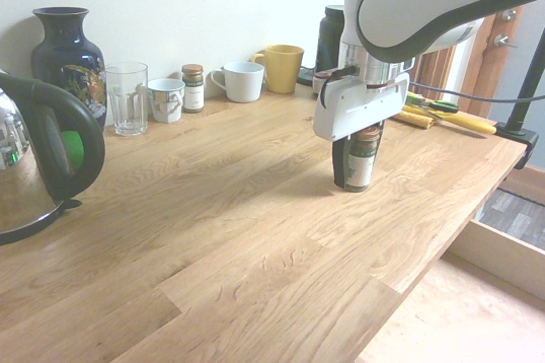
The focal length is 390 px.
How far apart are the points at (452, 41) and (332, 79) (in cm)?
14.8
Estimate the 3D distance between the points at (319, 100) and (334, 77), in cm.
3.8
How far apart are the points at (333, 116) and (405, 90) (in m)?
0.183
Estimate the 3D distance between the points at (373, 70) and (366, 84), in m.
0.026
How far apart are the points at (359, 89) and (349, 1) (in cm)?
12.0
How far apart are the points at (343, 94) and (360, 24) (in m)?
0.119
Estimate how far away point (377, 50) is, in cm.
43.2
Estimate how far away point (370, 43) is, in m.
0.431
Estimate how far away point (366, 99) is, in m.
0.577
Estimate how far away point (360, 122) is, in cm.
57.9
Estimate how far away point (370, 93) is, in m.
0.580
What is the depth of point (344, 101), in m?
0.538
